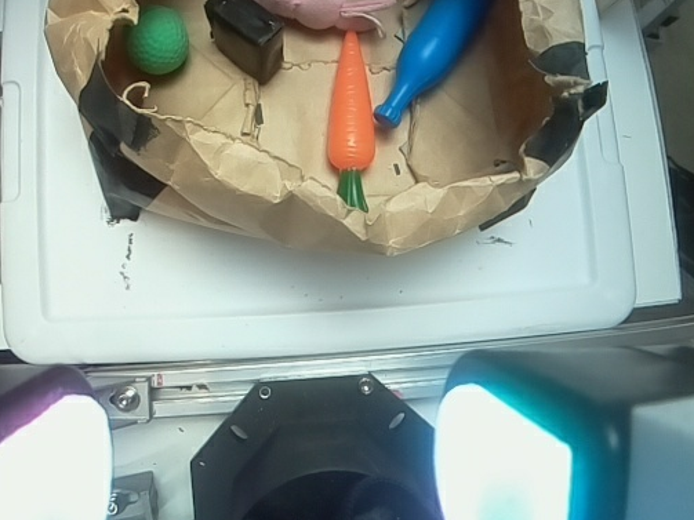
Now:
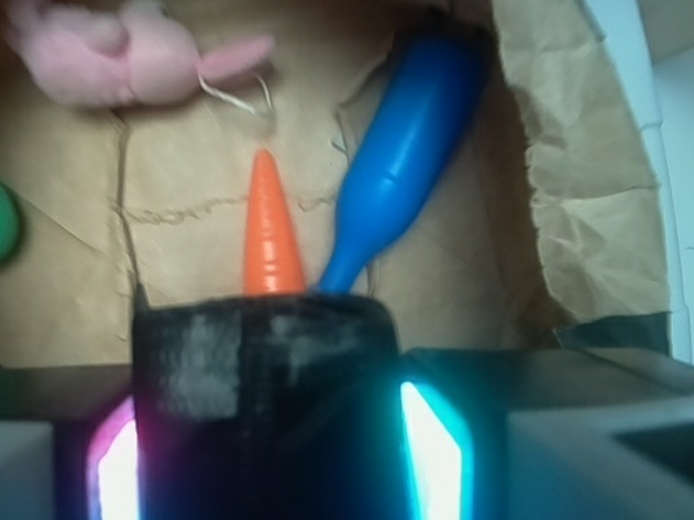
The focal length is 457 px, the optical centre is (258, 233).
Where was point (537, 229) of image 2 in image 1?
[521, 10]
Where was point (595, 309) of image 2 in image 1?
[548, 44]
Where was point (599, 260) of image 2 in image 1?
[550, 21]
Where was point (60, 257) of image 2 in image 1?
[206, 80]
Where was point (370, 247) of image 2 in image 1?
[419, 84]
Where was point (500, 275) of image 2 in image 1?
[497, 128]
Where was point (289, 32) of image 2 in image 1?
out of view
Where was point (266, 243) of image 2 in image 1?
[351, 81]
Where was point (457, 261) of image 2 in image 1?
[470, 116]
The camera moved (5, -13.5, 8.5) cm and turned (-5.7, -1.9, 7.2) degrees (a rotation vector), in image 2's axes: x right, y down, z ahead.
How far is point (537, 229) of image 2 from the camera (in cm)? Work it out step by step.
Same point in image 1: (521, 10)
Lens distortion: too large to triangulate
Depth by eye ≈ 9.8 cm
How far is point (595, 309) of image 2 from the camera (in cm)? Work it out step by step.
Same point in image 1: (548, 44)
Lens distortion: too large to triangulate
Depth by eye ≈ 9.4 cm
